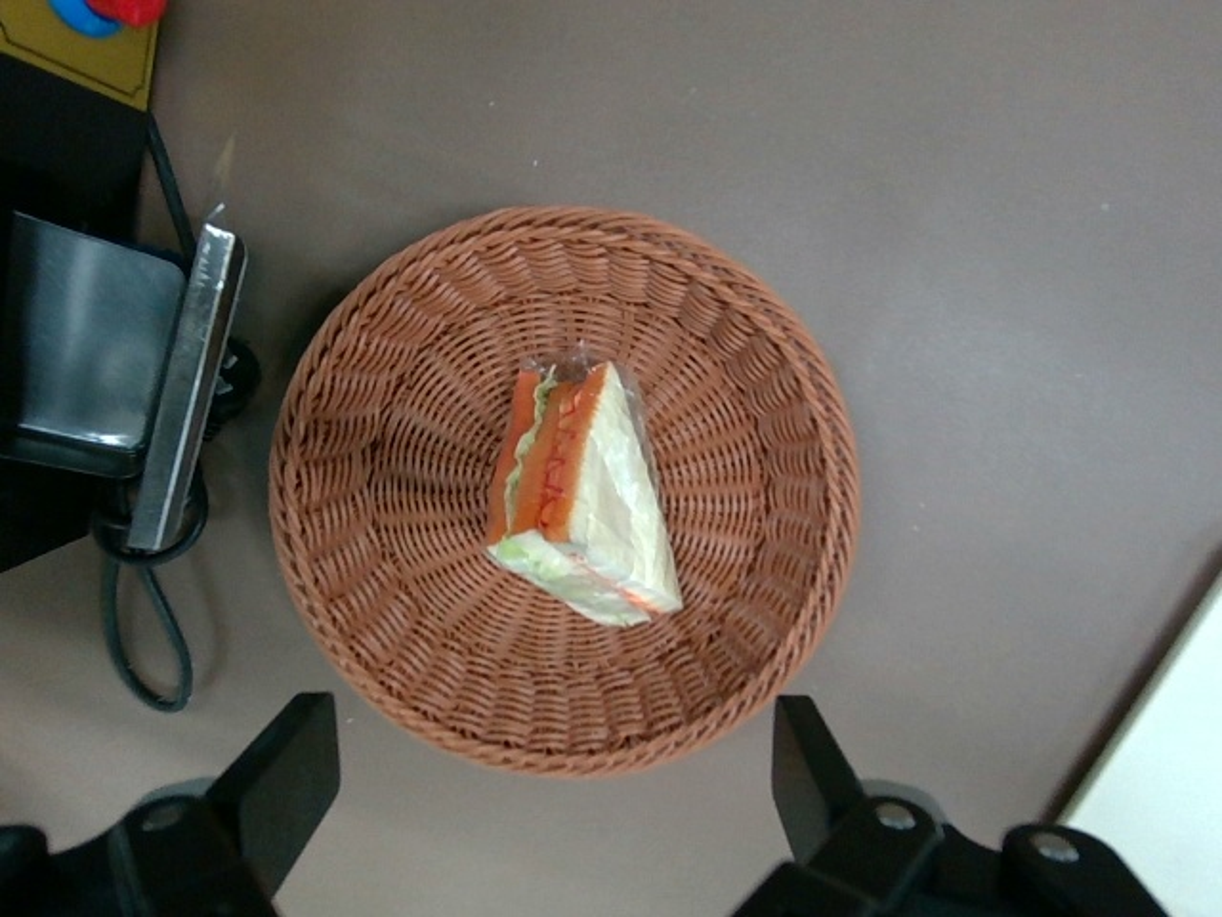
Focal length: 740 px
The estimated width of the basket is 28.8 cm.
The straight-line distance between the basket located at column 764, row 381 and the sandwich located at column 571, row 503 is 13.6 cm.
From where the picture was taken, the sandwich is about 29.1 cm away.
